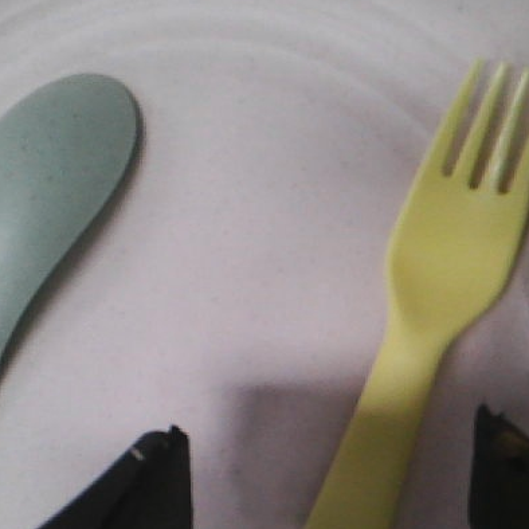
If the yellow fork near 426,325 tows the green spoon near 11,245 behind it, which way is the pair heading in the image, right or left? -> Right
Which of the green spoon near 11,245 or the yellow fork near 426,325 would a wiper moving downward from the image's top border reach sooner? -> The green spoon
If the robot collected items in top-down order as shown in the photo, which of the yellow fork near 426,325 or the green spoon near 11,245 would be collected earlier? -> The green spoon
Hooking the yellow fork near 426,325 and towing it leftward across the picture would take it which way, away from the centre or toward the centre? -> Toward the centre
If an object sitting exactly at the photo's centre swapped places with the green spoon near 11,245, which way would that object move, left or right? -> Left
